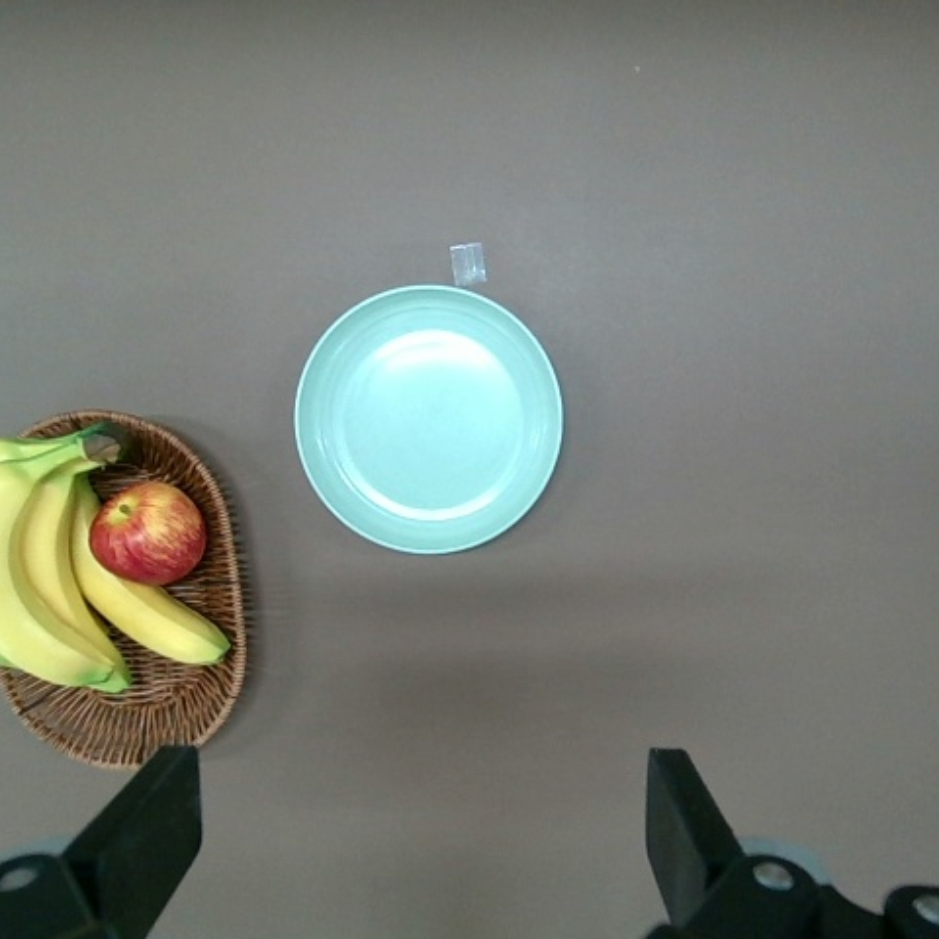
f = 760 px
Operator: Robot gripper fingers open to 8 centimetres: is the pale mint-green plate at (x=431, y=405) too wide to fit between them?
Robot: yes
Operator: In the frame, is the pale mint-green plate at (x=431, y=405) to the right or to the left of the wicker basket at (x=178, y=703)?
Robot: right
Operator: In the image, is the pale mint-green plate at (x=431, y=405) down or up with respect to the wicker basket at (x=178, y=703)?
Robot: up
